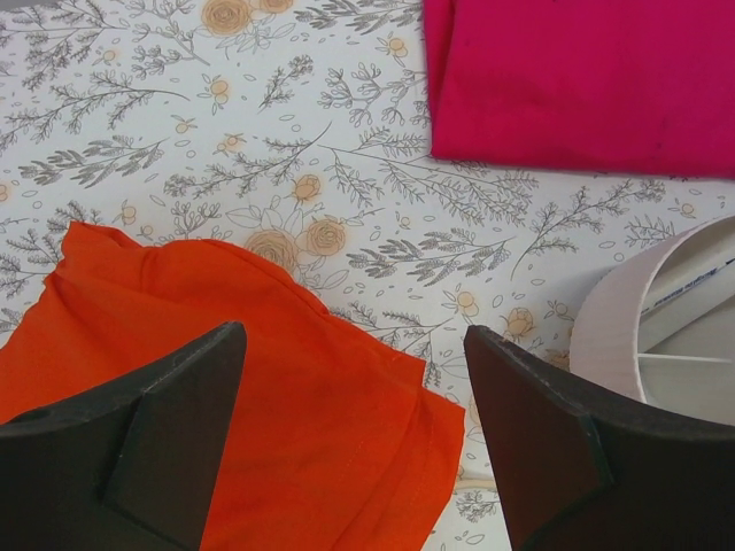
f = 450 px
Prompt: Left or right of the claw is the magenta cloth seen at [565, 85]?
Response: Right.

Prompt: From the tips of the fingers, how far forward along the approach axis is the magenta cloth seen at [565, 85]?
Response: About 22.1 cm.

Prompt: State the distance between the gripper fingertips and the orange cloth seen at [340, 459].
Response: About 11.8 cm.

